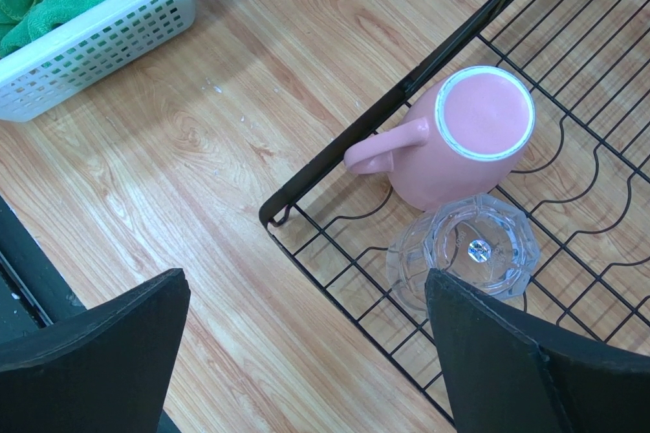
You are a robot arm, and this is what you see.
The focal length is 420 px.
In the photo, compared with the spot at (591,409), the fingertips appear higher.
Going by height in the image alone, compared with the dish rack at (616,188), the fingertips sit lower.
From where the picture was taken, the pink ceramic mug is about 23.5 cm away.
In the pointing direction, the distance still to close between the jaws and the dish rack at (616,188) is 17.4 cm.
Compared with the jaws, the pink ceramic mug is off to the right.
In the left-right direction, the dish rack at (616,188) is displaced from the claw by 26.6 cm to the right.
